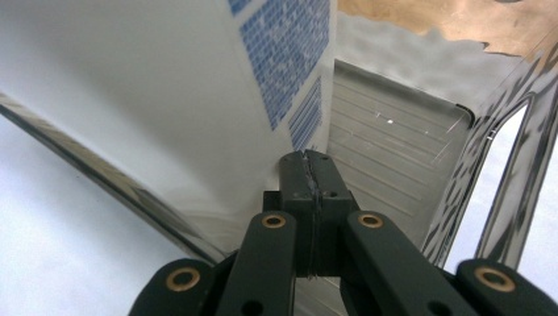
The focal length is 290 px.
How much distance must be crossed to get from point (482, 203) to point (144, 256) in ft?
0.609

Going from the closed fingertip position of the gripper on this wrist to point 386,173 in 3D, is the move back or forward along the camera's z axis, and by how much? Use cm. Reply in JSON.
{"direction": "forward", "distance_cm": 5.1}

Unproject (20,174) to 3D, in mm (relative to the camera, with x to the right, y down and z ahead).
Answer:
(-173, 11, 191)

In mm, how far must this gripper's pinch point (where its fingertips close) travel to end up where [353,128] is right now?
80

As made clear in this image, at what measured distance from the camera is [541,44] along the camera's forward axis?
0.123 metres

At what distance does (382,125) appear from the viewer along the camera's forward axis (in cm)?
17.7

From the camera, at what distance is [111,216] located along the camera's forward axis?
0.170m

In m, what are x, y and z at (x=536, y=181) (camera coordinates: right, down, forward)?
(0.074, 0.007, 0.081)

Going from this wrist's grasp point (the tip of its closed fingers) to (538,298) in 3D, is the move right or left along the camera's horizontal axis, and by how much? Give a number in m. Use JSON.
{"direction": "right", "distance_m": 0.037}

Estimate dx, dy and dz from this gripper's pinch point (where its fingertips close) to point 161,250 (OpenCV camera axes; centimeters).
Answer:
(-7.4, 4.5, 4.6)

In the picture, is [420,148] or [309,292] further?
[420,148]

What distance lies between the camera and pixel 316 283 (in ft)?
0.458

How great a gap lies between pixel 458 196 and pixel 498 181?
43 millimetres

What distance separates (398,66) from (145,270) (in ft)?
0.625

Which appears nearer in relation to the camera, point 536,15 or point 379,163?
point 536,15

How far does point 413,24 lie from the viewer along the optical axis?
0.496 ft

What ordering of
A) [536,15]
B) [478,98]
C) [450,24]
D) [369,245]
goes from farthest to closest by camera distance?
[478,98], [450,24], [536,15], [369,245]

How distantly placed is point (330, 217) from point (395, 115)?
0.124 m

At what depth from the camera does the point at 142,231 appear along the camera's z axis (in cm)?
16.4

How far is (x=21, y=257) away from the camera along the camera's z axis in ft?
0.543

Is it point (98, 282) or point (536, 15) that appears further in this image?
point (98, 282)

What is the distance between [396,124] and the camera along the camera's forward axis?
0.176m

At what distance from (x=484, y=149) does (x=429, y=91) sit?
6.1 centimetres

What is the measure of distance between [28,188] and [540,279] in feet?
0.962

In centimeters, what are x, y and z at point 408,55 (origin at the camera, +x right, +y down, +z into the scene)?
(7.7, -6.0, 16.9)

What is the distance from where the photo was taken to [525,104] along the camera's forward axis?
0.112 metres

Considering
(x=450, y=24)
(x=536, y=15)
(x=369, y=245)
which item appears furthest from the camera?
(x=450, y=24)
